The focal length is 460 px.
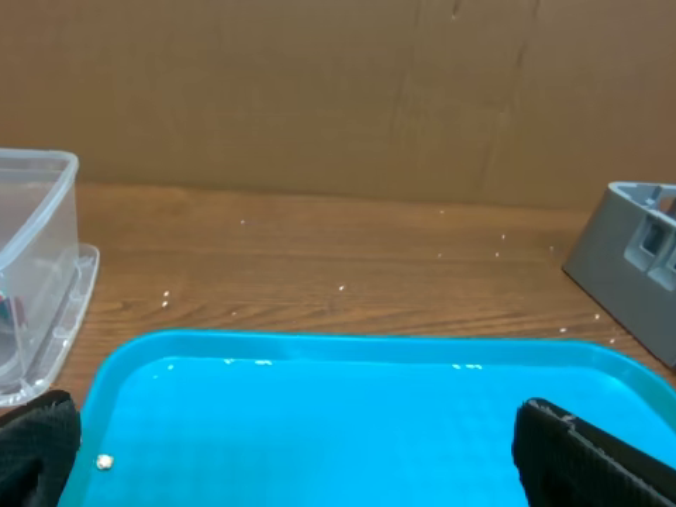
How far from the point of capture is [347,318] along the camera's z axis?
15.56 inches

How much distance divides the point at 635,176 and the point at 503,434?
0.561 m

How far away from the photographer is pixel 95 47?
1.600 ft

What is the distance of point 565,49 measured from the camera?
0.587 meters

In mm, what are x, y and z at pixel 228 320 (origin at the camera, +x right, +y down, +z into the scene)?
(-90, 55, 370)

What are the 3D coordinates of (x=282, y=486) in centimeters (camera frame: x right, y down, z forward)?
(-3.1, 12.9, 24.9)

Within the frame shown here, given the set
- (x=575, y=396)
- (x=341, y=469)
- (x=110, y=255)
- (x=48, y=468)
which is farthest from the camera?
(x=110, y=255)

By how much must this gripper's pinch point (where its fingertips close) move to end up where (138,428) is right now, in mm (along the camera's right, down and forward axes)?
(-111, 72, 170)

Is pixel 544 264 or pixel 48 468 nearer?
pixel 48 468

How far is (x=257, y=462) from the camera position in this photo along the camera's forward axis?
10.21 inches

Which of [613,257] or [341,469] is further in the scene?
[613,257]

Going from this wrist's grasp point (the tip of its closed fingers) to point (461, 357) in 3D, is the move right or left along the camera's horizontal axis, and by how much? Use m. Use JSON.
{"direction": "right", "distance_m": 0.105}

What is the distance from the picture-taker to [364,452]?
27.8 cm

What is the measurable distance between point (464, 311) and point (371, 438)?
0.605 ft

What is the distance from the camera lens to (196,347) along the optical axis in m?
0.325

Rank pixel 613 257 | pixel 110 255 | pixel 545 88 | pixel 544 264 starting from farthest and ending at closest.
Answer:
1. pixel 545 88
2. pixel 544 264
3. pixel 613 257
4. pixel 110 255

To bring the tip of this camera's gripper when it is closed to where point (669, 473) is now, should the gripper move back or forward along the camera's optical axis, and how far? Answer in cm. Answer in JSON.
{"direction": "back", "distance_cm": 2.7}

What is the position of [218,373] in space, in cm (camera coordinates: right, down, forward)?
(-8.4, 8.4, 31.4)

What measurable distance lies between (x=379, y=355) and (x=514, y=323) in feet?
0.493

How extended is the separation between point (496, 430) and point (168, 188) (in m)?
0.468

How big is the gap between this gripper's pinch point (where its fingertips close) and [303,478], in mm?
186

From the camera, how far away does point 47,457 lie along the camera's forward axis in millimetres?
79

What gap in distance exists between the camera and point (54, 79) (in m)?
0.496

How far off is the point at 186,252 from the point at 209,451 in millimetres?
236

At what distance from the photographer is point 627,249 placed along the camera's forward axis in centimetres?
45.9

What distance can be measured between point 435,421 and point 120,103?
19.07 inches

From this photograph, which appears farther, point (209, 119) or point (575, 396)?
point (209, 119)
